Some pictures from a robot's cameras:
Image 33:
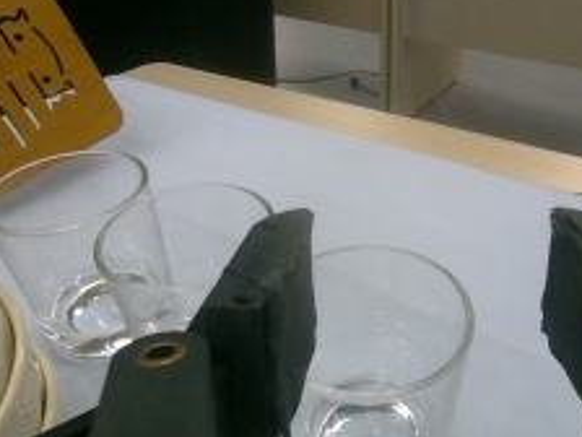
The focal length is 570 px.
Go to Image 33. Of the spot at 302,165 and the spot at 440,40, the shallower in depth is the spot at 302,165.
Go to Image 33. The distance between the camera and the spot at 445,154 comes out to 1.6 feet.
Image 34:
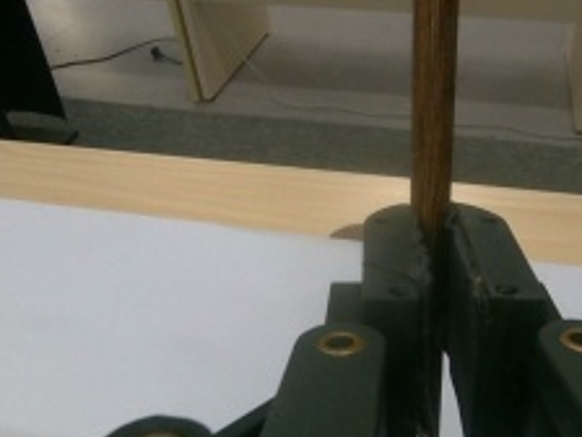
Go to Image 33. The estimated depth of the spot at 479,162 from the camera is 1.6 feet.
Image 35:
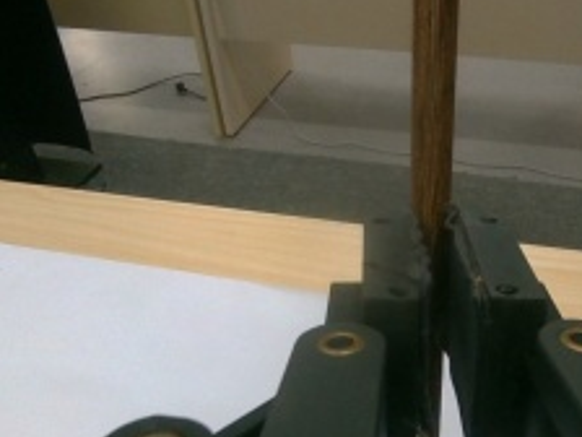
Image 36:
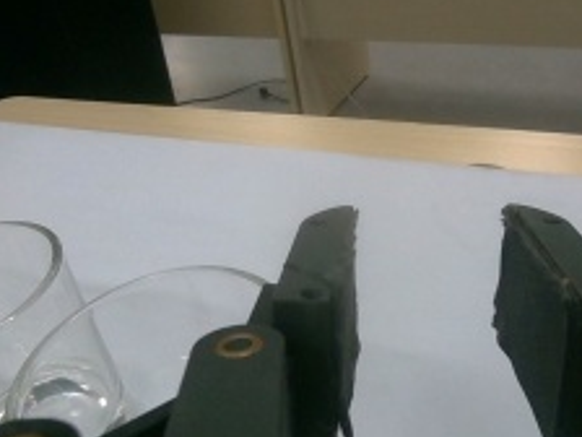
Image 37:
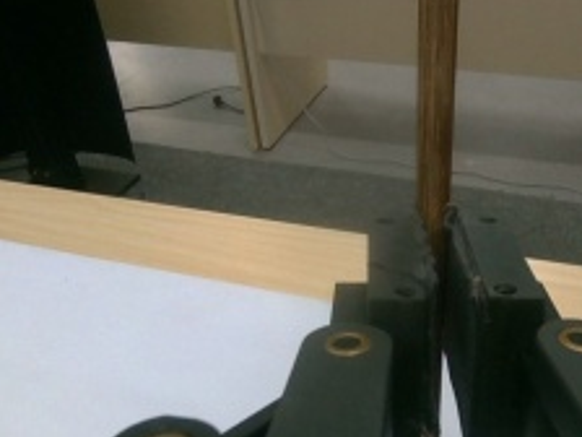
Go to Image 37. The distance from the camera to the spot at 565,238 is 4.5 feet.
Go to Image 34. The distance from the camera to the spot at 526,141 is 5.1 feet.
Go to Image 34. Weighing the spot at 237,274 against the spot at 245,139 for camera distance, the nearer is the spot at 237,274.
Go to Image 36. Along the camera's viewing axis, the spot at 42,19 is 4.9 feet out.
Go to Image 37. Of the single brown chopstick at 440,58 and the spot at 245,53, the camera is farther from the spot at 245,53.
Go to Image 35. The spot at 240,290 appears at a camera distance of 1.3 feet.
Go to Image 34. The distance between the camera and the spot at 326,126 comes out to 5.7 feet.
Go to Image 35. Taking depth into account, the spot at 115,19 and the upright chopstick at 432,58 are 6.2 feet apart.
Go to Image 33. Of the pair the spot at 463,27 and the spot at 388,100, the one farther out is the spot at 388,100.
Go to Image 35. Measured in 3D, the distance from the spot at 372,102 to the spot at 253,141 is 1.6 feet.
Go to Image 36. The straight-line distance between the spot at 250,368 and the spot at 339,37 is 5.7 feet.
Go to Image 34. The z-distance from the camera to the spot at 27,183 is 1.6 feet.
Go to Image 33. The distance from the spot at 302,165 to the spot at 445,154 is 0.4 feet.
